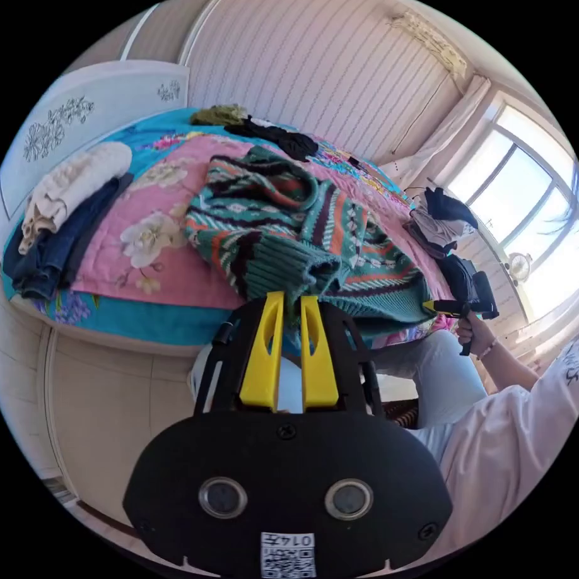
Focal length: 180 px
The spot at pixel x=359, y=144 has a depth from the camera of 1508 mm.
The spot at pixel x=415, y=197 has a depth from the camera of 1686 mm.
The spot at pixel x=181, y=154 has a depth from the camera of 443 mm.
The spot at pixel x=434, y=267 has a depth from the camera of 656 mm.
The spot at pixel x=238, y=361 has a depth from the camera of 73 mm.
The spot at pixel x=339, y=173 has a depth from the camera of 831 mm.
